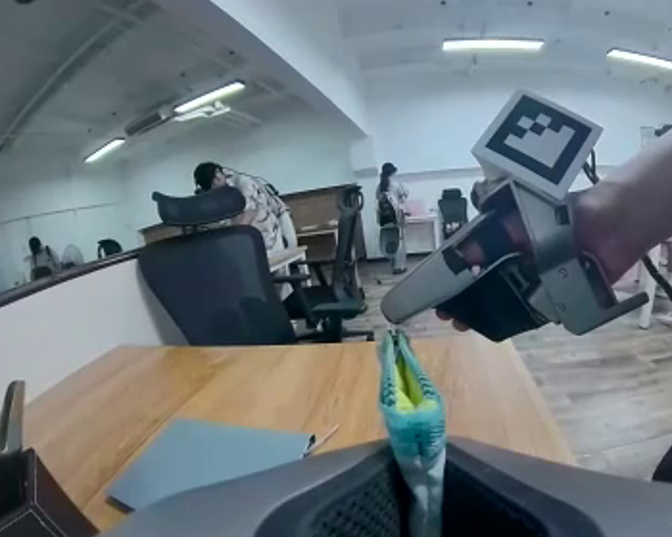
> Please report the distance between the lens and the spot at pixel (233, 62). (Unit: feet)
Roughly 10.3 feet
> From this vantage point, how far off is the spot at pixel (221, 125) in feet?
Roughly 14.9 feet
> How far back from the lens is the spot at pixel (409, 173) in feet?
Roughly 13.1 feet
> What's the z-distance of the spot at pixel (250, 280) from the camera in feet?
Roughly 3.7 feet
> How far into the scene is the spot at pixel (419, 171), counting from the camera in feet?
Roughly 12.9 feet
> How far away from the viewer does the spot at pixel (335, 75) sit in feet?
Roughly 9.0 feet
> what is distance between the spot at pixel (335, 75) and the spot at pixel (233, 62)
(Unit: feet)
Roughly 4.5 feet
